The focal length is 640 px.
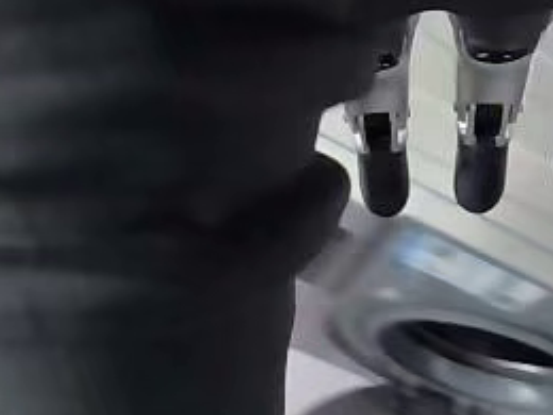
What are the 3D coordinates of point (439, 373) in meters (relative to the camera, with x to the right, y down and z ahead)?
(0.176, 0.179, 0.673)

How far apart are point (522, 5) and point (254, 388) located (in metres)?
0.050

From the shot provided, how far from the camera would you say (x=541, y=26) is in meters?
0.105

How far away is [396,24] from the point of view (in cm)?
6.7

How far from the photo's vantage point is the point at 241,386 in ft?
0.215

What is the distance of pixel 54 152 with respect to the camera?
0.053 metres

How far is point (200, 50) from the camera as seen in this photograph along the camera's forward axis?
0.051m

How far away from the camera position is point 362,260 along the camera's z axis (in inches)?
21.46

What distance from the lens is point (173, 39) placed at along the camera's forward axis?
0.163ft

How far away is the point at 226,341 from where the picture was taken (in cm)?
6.3

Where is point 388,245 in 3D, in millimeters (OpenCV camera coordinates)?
(91, 30, 528)

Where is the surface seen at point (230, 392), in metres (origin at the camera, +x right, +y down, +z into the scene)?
(-0.005, 0.019, 0.065)

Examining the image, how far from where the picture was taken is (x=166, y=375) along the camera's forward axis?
6.2cm
